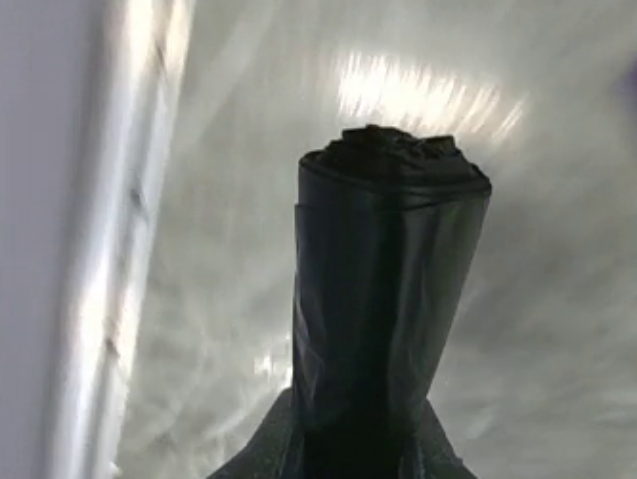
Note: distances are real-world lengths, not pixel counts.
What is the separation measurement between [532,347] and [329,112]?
122 mm

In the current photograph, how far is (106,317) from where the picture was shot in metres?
0.33

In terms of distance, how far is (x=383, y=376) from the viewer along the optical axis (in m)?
0.11

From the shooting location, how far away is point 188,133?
30.7 cm

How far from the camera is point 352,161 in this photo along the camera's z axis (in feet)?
0.33

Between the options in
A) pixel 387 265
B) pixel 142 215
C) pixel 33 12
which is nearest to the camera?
pixel 387 265

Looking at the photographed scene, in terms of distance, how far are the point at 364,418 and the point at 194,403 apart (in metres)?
0.22

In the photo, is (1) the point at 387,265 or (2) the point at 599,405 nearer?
(1) the point at 387,265

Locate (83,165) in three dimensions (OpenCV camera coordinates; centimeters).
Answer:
(-9.6, -2.9, 32.3)

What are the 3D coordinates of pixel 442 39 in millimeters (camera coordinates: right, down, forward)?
(47, -75, 287)

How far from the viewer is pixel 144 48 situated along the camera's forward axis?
12.25 inches

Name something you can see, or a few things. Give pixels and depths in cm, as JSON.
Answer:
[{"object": "rolled trash bag", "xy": [381, 297], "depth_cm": 10.2}]

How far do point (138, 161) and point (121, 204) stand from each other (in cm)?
1.9

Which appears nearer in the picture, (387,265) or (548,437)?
(387,265)

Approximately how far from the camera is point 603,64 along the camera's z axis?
0.913 ft

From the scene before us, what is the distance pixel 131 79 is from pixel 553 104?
0.17 meters

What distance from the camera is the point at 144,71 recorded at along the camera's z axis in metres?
0.31

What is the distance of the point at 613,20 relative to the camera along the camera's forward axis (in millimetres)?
276
